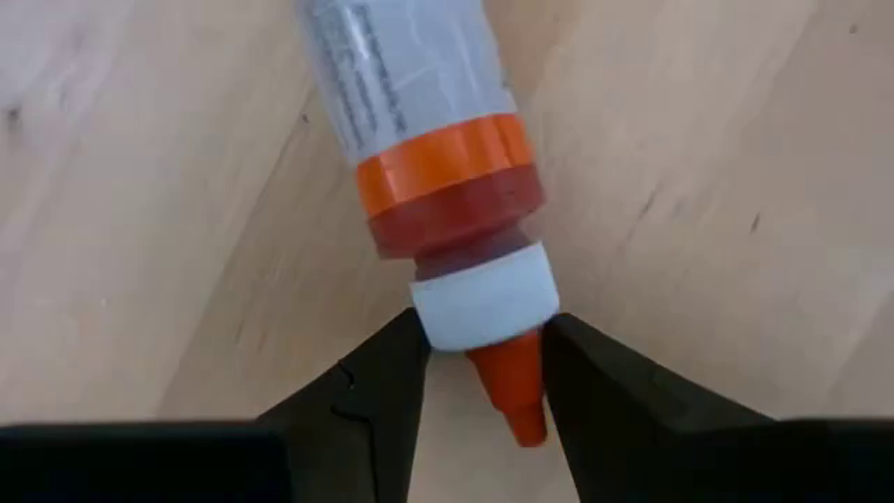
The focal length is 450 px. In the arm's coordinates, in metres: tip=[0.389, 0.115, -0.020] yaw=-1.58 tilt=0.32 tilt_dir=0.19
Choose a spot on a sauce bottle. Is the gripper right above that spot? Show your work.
Sauce bottle: at (435, 182)
Spot straight below the gripper: (487, 325)
Gap right in the image ≈ -0.010 m
Gap up in the image ≈ 0.032 m
Image right, in the arm's axes = (cos(yaw), sin(yaw)) = (cos(-1.58), sin(-1.58)) = (-0.009, -1.000)
Image up, in the arm's axes = (-sin(yaw), cos(yaw)) = (1.000, -0.009)
Move = gap right × image right + gap up × image up = -0.010 × (-0.009, -1.000) + 0.032 × (1.000, -0.009) = (0.032, 0.010) m
Goal = tip + move = (0.389, 0.115) + (0.032, 0.010) = (0.421, 0.125) m
Distance to move = √(0.032² + 0.010²) = 0.034 m
Lined up (within 0.02 m)? 0.034 ≥ 0.02, so no
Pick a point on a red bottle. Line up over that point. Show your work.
Red bottle: at (435, 154)
Spot straight below the gripper: (487, 325)
Gap right in the image ≈ -0.010 m
Gap up in the image ≈ 0.037 m
Image right, in the arm's axes = (cos(yaw), sin(yaw)) = (cos(-1.58), sin(-1.58)) = (-0.009, -1.000)
Image up, in the arm's axes = (-sin(yaw), cos(yaw)) = (1.000, -0.009)
Move = gap right × image right + gap up × image up = -0.010 × (-0.009, -1.000) + 0.037 × (1.000, -0.009) = (0.037, 0.010) m
Goal = tip + move = (0.389, 0.115) + (0.037, 0.010) = (0.426, 0.125) m
Distance to move = √(0.037² + 0.010²) = 0.038 m
Lined up already (within 0.02 m)? 0.038 ≥ 0.02, so no
